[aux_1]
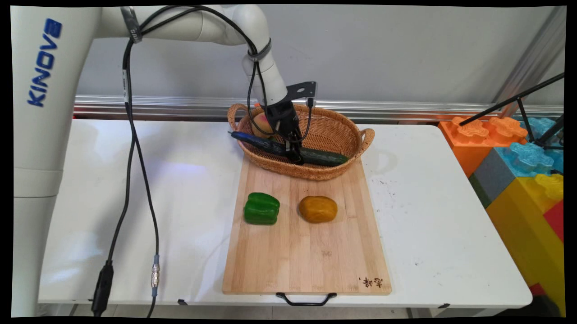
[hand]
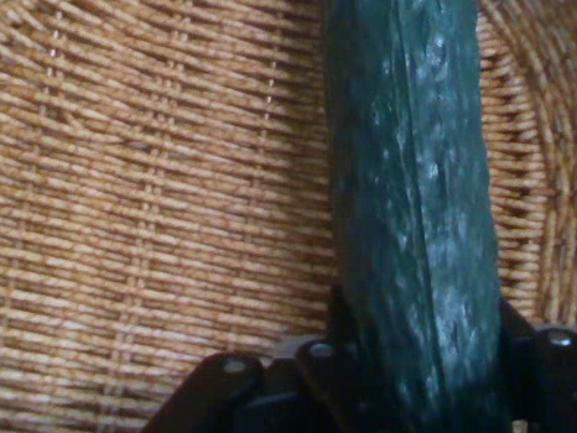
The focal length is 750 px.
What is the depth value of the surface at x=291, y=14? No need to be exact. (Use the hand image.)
~0.21 meters.
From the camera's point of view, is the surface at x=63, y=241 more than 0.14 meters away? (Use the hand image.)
Yes.
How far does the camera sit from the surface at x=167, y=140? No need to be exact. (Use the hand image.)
~0.21 meters.
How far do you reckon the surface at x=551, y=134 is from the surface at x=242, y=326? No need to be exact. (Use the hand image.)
~0.11 meters.
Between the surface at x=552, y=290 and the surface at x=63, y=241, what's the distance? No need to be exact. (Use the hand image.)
~0.14 meters.
